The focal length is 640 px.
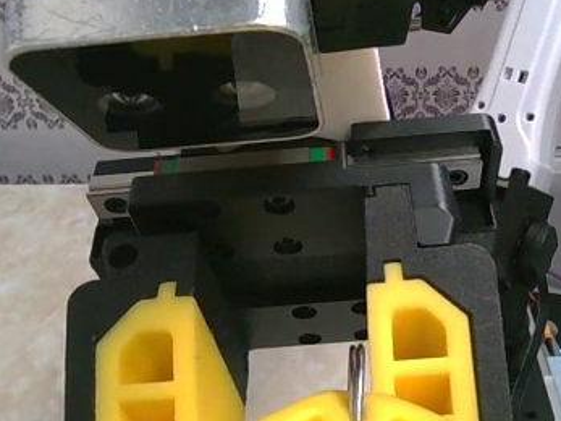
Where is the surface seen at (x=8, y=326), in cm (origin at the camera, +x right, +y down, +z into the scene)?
(-22.6, 9.7, 56.1)

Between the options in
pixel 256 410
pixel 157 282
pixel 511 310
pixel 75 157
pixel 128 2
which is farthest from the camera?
pixel 75 157

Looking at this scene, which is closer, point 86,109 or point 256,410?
point 86,109

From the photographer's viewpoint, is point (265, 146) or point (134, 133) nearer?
point (134, 133)

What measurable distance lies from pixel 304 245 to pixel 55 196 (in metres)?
0.646

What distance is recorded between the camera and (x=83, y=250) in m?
0.648

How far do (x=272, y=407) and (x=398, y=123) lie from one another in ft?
1.148

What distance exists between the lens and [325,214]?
14.3cm

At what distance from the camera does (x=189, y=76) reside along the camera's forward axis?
0.313ft

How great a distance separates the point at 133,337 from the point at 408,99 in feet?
2.105

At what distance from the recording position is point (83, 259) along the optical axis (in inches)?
24.88

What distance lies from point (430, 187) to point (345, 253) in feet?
0.099

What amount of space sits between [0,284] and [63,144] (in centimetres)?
25.7

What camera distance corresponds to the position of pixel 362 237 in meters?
0.149

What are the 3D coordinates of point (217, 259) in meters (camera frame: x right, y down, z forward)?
(-0.015, 0.012, 0.156)

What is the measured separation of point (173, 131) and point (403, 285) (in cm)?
5.2

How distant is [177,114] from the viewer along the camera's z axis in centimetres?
10.7

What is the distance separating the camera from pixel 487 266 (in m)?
0.124

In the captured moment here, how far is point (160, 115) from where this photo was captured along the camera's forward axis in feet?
0.353

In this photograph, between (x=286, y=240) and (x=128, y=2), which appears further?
(x=286, y=240)

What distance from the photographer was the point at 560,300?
516mm

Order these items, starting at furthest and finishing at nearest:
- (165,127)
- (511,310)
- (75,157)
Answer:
(75,157), (511,310), (165,127)

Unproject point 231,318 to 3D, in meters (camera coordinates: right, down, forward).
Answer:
(-0.012, 0.027, 0.165)
